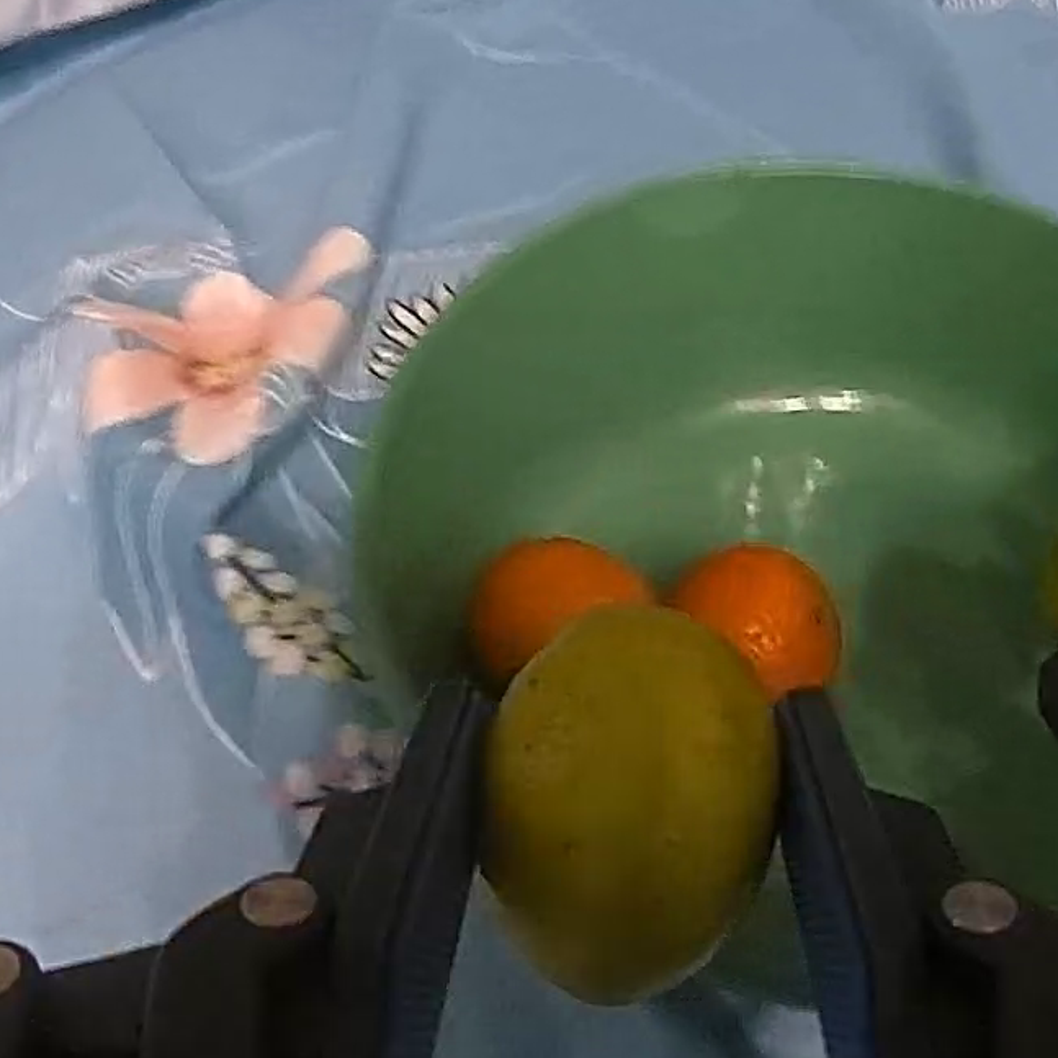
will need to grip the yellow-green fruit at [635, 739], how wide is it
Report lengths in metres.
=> I'd say 0.031 m.
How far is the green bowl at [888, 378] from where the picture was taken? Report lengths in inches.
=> Maybe 11.2 in.
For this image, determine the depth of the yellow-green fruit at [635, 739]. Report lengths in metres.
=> The camera is 0.100 m from the yellow-green fruit at [635, 739].
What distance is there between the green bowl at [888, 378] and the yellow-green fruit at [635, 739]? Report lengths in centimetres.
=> Best guess: 20.5 cm.
